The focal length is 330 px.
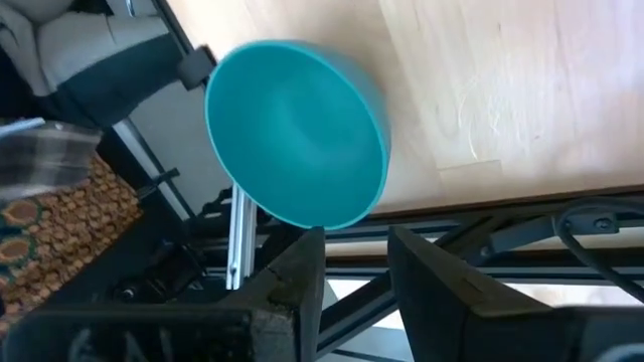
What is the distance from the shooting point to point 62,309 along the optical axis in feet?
0.11

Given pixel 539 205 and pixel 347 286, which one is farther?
pixel 347 286

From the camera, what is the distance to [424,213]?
294mm

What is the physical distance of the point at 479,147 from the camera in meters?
0.24

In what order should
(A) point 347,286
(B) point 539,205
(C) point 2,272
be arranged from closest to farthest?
(B) point 539,205
(A) point 347,286
(C) point 2,272

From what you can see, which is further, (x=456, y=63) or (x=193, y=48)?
(x=193, y=48)

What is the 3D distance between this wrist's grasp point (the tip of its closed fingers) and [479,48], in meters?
0.17

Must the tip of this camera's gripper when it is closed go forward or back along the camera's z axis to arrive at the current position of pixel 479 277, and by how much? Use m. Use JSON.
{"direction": "back", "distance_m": 0.041}

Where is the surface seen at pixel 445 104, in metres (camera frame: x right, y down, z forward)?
(0.090, -0.058, 0.237)

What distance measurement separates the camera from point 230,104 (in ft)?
0.85

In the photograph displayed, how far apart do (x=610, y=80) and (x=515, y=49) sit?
55mm

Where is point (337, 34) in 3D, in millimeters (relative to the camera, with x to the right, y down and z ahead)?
(11, -113, 245)

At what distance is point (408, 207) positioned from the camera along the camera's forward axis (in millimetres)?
304

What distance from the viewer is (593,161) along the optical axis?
0.21 m

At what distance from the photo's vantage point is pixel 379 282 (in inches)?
9.56

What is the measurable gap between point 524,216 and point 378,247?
0.475 ft

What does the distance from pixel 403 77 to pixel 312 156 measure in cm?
10.5

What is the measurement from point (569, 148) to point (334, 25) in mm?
185

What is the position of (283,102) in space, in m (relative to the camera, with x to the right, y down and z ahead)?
(-0.035, -0.071, 0.286)

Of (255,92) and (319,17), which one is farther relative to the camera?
(255,92)

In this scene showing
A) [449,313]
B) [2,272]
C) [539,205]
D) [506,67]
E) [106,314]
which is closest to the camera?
[106,314]

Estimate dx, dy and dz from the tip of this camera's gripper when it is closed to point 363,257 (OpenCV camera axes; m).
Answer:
(0.034, 0.064, 0.248)

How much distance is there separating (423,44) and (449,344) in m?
0.21

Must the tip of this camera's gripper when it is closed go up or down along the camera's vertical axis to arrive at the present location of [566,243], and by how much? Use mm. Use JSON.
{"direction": "down", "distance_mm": 24}

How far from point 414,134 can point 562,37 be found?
0.11m

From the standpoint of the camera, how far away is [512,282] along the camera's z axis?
26.1 centimetres

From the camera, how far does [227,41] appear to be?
294mm
